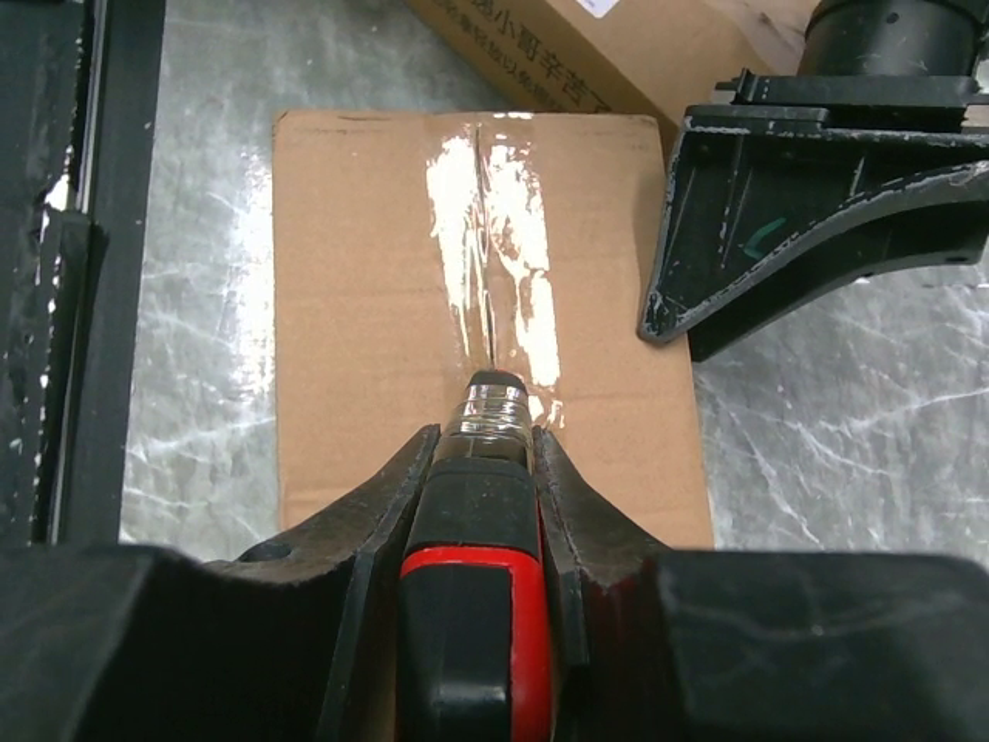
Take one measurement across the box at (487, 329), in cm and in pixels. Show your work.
Real size ≈ 13.6 cm
Edges: (277, 329), (634, 329)
Apparent size = 634 - 277 = 357 px
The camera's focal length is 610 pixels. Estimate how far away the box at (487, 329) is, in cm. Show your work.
Distance from the camera = focal length * real size / apparent size = 610 * 13.6 / 357 = 23.2 cm
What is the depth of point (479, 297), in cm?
23.5
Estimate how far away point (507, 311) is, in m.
0.236
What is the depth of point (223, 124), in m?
0.339
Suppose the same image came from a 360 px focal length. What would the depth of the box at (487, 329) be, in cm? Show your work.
Distance from the camera = focal length * real size / apparent size = 360 * 13.6 / 357 = 13.7 cm
